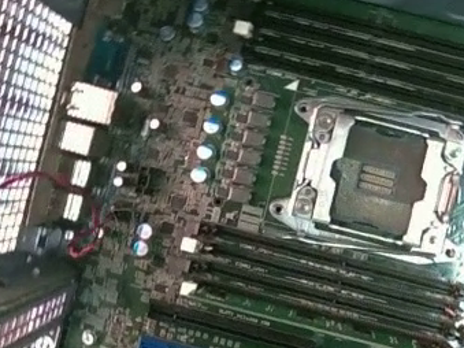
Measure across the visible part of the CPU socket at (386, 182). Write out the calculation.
True span ≈ 8.6 cm
Edge pixels: (298, 164), (458, 197)
Span in pixels = √((458 − 298)² + (197 − 164)²) = 163 px
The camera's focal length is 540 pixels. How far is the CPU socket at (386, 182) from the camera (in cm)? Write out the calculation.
Distance = focal length × true span ÷ span in pixels = 540 × 8.6 ÷ 163 = 28.5 cm
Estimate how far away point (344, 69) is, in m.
0.291
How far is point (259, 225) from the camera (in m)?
0.291
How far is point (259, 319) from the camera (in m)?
0.290
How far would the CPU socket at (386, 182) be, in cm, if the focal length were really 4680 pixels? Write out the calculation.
Distance = focal length × true span ÷ span in pixels = 4680 × 8.6 ÷ 163 = 246.9 cm
